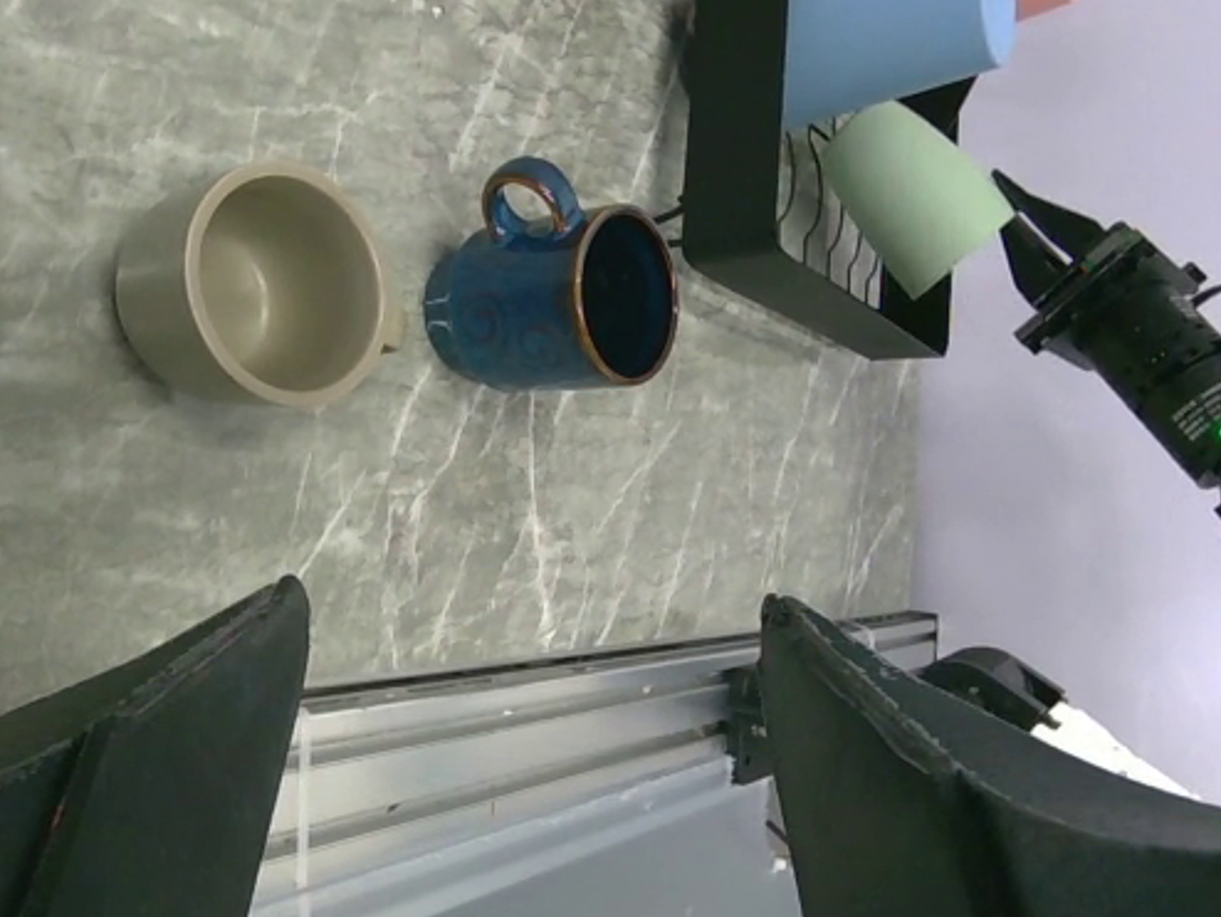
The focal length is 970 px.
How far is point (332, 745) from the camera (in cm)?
34.5
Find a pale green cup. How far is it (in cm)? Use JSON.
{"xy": [923, 203], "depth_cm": 54.4}
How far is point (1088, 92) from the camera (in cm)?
82.4
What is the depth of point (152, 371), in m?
0.29
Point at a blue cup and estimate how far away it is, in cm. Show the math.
Location: (900, 18)
Endpoints: (788, 43), (1017, 5)
Size in pixels = sqrt((1017 - 788)**2 + (43 - 5)**2) = 232 px
Real size ~ 10.6 cm
Depth = focal length * real size / size in pixels = 970 * 10.6 / 232 = 44.3 cm
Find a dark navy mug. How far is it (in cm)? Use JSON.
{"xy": [564, 305], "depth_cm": 32.3}
